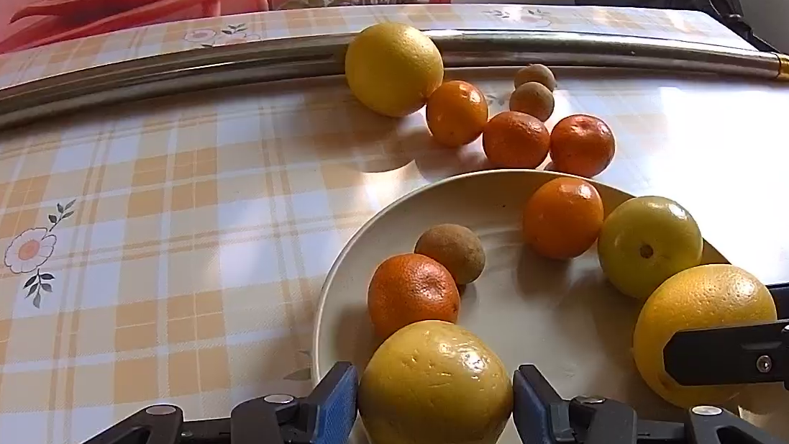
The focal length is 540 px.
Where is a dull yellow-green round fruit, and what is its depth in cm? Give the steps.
Position in the image: (436, 398)
Opposite edges: (371, 360), (500, 434)
Apparent size = √((500 - 371)² + (434 - 360)²) = 149 px
Actual size ≈ 4.0 cm
Depth = focal length · actual size / apparent size = 540 · 4.0 / 149 = 14.5 cm
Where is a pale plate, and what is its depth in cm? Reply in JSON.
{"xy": [556, 317], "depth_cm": 22.6}
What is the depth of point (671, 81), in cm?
42.1
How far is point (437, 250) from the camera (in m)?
0.22
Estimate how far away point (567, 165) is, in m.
0.29
